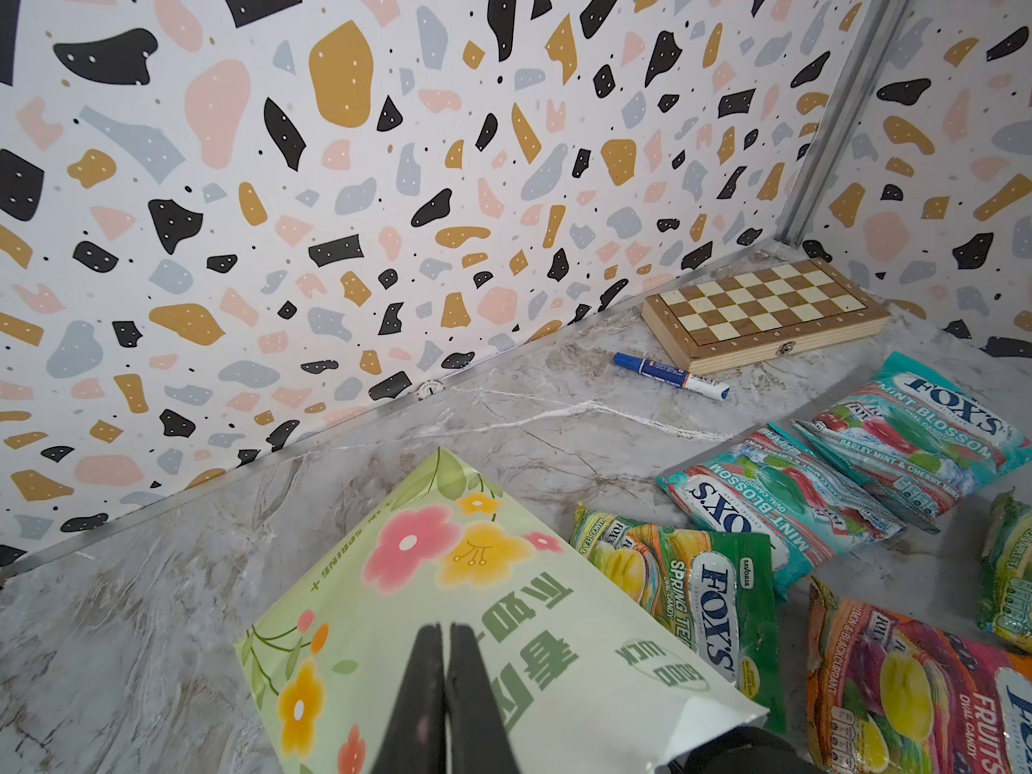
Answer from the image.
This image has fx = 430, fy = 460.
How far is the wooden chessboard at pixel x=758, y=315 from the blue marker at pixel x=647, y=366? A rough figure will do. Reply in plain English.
Best guess: 151 mm.
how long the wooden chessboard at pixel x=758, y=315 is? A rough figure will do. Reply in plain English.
Somewhere around 250 mm.
